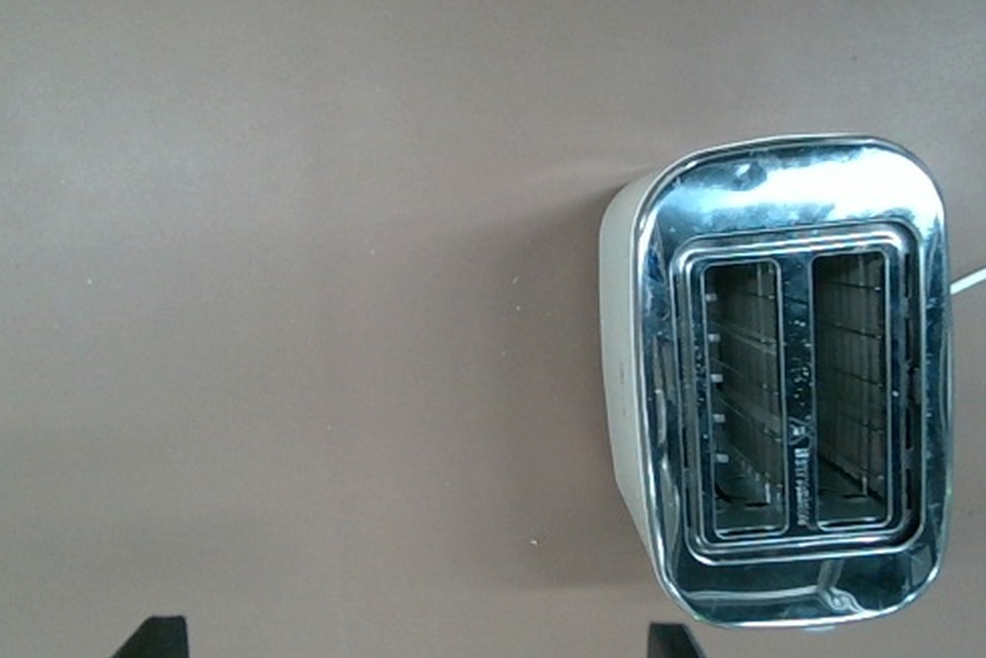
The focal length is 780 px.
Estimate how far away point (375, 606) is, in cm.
59.9
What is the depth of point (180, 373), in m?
0.578
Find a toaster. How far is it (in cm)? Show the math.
Position in the image: (793, 403)
Endpoints: (774, 137), (774, 624)
Apparent size = 624 − 137 = 487 px
Physical size ≈ 24.5 cm
Depth = focal length × physical size / apparent size = 780 × 24.5 / 487 = 39.2 cm
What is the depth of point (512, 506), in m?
0.584
